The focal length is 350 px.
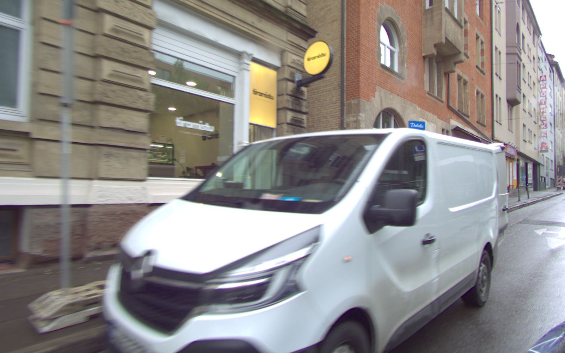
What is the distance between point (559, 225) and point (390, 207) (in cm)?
1113

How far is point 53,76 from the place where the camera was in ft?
15.8

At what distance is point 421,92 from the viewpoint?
15447 millimetres

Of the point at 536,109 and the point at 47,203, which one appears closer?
the point at 47,203

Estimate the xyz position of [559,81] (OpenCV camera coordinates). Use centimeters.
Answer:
(4604, -1524, 6169)

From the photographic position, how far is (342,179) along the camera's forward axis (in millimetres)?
2345

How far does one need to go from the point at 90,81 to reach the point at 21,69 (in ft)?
2.95

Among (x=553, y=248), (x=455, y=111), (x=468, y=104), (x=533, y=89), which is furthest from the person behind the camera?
(x=533, y=89)

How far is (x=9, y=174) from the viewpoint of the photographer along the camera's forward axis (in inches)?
174

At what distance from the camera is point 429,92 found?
16209 mm

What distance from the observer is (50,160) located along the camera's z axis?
4.75 meters

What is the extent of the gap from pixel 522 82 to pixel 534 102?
7.84 metres

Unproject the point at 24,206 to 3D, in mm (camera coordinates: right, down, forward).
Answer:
(-3553, 399, 4592)

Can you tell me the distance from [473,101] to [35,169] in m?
22.7

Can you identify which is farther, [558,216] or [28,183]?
[558,216]

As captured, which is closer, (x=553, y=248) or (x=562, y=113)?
(x=553, y=248)

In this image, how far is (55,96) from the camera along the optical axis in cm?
486

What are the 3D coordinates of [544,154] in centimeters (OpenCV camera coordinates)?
(3022, -250, 4274)

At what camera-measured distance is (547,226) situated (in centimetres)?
1111

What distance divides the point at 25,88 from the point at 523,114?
121 ft

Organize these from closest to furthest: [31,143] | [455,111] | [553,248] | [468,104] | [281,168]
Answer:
[281,168] < [31,143] < [553,248] < [455,111] < [468,104]

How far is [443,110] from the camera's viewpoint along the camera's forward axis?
57.6 feet

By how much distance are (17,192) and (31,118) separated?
3.35 feet
